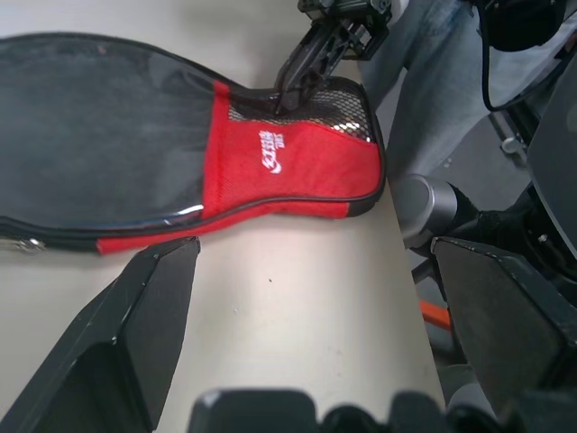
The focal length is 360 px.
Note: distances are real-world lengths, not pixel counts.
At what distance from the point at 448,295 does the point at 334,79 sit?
0.733 feet

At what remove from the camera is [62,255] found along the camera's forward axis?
6.79 inches

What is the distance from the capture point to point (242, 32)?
0.318 meters

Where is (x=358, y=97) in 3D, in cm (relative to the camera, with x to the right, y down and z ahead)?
(5.2, -9.4, 27.4)

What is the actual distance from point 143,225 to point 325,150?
12.1cm

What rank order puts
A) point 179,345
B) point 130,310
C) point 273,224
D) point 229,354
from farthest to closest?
point 273,224 → point 229,354 → point 179,345 → point 130,310

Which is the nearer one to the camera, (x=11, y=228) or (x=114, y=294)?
(x=114, y=294)

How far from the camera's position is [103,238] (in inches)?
6.82

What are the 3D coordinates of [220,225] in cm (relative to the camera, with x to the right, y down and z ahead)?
(-3.8, 0.3, 19.4)

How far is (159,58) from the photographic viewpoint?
0.805 feet

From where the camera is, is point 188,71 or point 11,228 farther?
point 188,71

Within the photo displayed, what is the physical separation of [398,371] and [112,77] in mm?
248

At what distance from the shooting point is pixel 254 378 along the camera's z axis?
15.8cm

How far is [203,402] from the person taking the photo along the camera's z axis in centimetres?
4.9

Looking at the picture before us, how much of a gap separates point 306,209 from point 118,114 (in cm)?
13.2

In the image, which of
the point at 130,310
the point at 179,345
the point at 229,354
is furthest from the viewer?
the point at 229,354

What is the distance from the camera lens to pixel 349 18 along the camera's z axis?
0.225m

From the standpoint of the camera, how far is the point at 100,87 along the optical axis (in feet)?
0.747

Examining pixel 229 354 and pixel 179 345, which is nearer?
pixel 179 345

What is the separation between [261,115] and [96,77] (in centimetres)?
11.1

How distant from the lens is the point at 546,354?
62 mm

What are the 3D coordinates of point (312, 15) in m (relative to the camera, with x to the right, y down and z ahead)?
(0.014, -0.131, 0.227)
